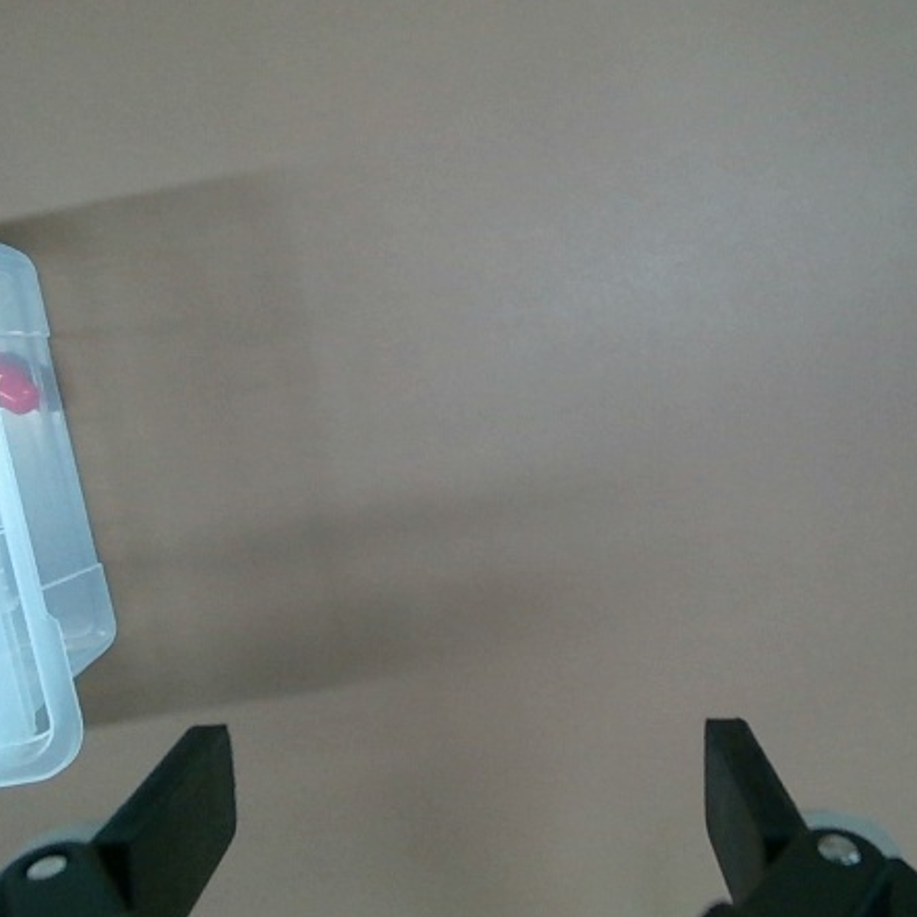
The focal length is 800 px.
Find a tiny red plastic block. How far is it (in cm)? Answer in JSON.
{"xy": [13, 388], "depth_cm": 60.3}
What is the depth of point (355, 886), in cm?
67.9
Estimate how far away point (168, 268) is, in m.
0.636
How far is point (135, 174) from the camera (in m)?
0.630
